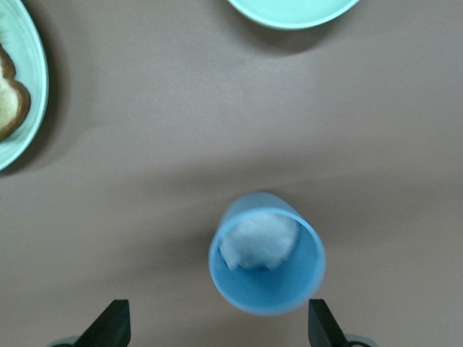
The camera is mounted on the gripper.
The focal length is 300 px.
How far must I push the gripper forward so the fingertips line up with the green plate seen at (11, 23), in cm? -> Close to 10.9 centimetres.
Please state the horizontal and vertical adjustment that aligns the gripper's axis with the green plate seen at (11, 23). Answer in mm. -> It's 183 millimetres left and 196 millimetres up in the gripper's frame.
